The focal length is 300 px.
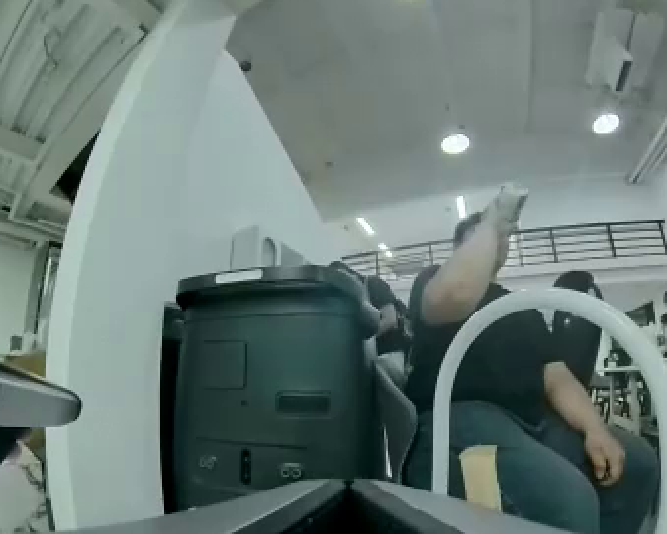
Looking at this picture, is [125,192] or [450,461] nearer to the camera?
[450,461]

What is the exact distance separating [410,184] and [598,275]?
4269 millimetres

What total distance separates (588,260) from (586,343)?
5496 millimetres

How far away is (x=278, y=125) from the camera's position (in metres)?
5.758

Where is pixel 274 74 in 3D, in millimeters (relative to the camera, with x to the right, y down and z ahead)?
(-999, -3289, 4834)

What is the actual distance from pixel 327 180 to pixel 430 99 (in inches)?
110.47

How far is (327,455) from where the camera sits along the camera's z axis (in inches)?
23.02

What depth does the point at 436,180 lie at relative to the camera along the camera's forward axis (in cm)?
644.4

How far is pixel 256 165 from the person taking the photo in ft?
9.573

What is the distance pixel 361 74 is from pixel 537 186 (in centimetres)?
409.5

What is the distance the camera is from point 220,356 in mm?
722

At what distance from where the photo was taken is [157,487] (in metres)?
0.579

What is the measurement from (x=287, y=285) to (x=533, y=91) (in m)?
5.744

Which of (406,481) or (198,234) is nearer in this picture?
(406,481)

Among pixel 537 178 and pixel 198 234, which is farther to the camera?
pixel 537 178

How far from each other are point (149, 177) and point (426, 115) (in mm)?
5442

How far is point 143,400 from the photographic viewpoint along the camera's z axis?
63.6cm

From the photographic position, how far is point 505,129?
5005 mm

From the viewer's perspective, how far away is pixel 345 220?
7.103 metres

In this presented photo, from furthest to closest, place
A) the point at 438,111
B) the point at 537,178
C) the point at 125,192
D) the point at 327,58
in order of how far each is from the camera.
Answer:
the point at 537,178 > the point at 438,111 > the point at 327,58 > the point at 125,192

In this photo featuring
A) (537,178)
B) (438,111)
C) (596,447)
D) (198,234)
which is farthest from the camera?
(537,178)

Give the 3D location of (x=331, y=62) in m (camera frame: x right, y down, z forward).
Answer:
(-0.057, -3.307, 4.566)

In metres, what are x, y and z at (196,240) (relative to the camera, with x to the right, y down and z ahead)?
(-0.939, -0.207, 2.018)
